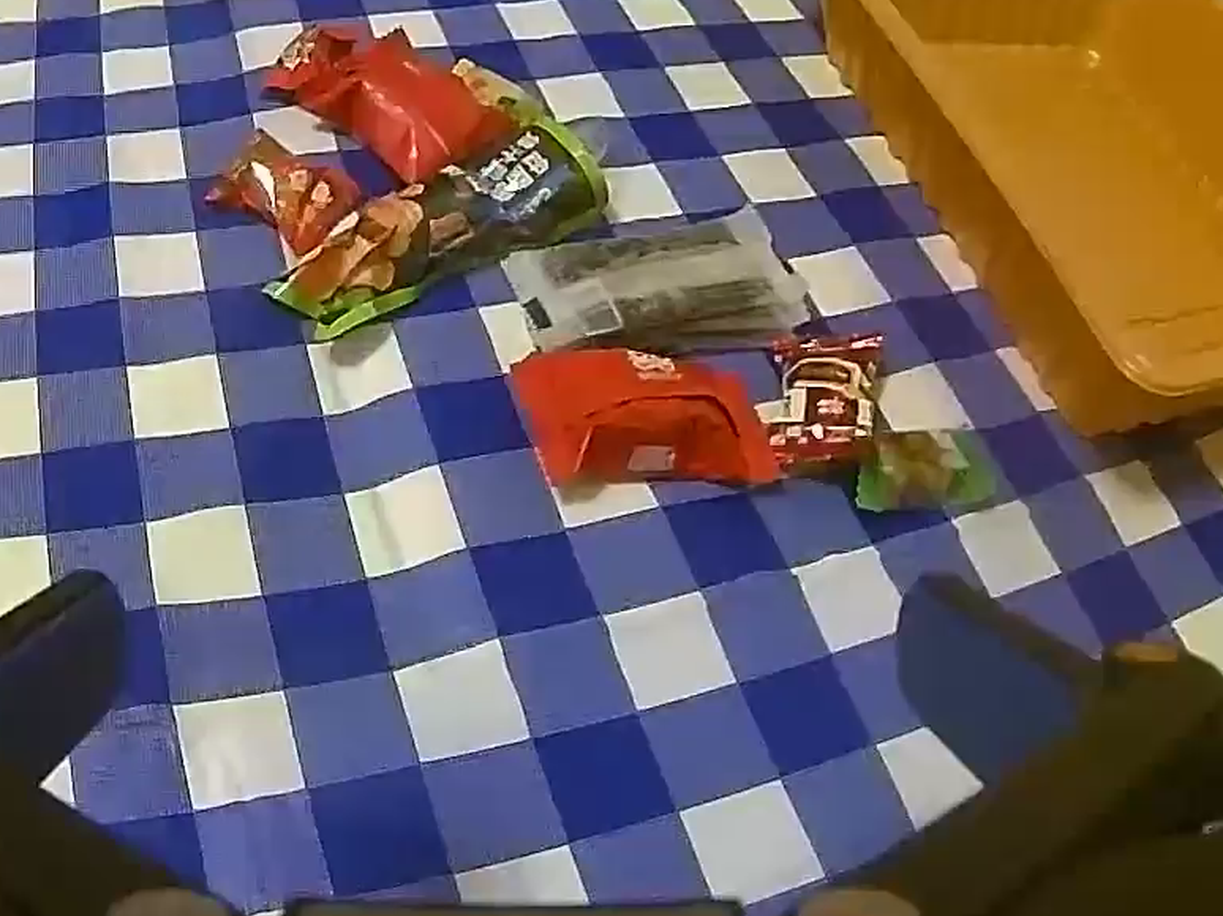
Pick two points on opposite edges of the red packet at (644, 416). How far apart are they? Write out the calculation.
True size ≈ 3.5 cm
Endpoints: (644, 352), (645, 477)
Size in the image = √((645 - 644)² + (477 - 352)²) = 125 px
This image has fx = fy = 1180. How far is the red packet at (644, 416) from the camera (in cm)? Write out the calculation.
Depth = focal length × true size / size in the image = 1180 × 3.5 / 125 = 33.0 cm
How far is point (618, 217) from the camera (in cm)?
40.5
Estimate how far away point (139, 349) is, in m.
0.345
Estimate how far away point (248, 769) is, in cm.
25.8
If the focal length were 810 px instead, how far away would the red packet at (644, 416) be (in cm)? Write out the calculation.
Depth = focal length × true size / size in the image = 810 × 3.5 / 125 = 22.7 cm
